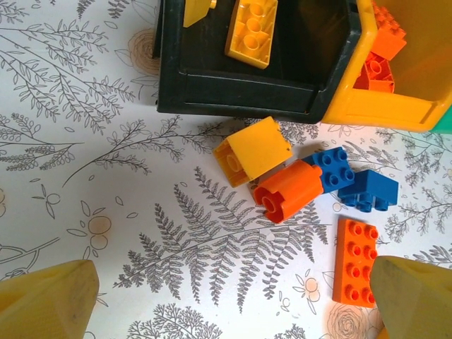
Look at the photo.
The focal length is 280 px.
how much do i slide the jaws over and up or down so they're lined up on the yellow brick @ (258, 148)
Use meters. 0.017 metres to the right and 0.006 metres up, then it's aligned.
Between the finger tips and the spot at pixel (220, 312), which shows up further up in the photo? The finger tips are further up in the photo.
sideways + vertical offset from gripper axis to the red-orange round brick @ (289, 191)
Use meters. The sideways and vertical offset from the gripper's axis to the red-orange round brick @ (289, 191) is 0.039 metres to the right and 0.021 metres down.
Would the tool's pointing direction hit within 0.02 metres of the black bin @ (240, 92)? No.
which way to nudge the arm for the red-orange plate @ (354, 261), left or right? Easy: right.
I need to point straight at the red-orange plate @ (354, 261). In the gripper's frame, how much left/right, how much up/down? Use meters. Aligning the claw with the red-orange plate @ (354, 261) in gripper coordinates takes 0.096 metres to the right and 0.085 metres down.
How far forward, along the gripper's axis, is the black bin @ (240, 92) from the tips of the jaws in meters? That'd be 0.111 metres.
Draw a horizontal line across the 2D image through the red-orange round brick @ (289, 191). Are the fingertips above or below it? In the 2D image, the fingertips are below the red-orange round brick @ (289, 191).
